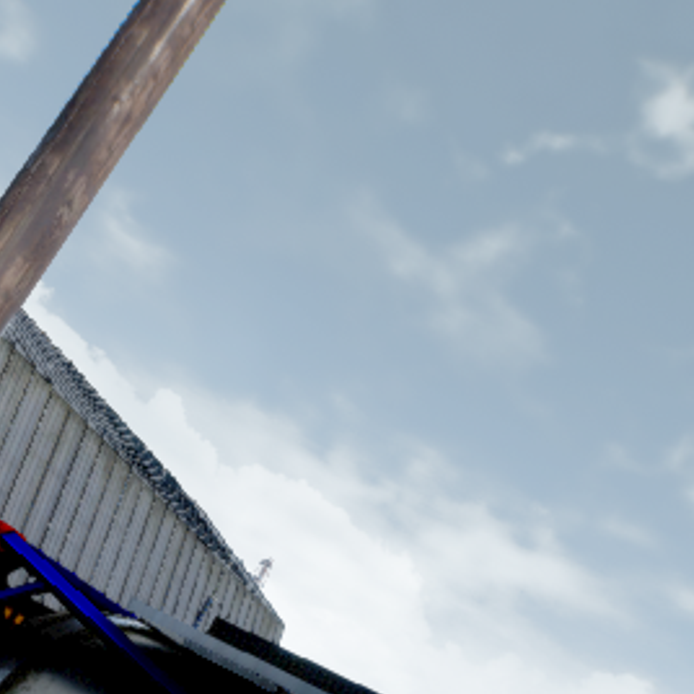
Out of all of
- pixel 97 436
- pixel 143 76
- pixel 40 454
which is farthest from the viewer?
pixel 97 436

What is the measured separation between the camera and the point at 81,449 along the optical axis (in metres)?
35.8

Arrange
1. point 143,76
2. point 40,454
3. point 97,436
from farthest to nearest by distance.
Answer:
point 97,436 → point 40,454 → point 143,76

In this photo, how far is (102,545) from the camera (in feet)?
122

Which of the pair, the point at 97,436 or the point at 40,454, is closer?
the point at 40,454

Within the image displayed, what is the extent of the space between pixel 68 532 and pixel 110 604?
32.4 metres

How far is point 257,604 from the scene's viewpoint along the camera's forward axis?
55.0 m

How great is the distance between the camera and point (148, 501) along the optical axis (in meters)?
41.2

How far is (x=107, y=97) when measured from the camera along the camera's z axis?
263cm

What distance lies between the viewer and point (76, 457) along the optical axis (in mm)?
35224

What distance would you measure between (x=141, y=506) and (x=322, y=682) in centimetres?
1735

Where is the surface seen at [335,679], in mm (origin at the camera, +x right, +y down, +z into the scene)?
(-392, 11295, 26443)

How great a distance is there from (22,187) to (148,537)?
4123 centimetres

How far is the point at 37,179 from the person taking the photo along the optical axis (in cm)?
247

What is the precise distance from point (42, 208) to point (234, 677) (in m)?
2.76

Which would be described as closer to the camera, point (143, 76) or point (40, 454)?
point (143, 76)

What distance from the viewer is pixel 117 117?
8.64ft

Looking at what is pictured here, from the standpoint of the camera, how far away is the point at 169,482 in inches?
2132

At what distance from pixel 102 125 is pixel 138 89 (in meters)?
0.18

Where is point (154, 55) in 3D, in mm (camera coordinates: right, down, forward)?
(-607, -846, 2737)

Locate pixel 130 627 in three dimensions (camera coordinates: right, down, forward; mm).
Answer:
(-1240, 1604, 4409)

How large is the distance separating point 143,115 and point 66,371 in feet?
144
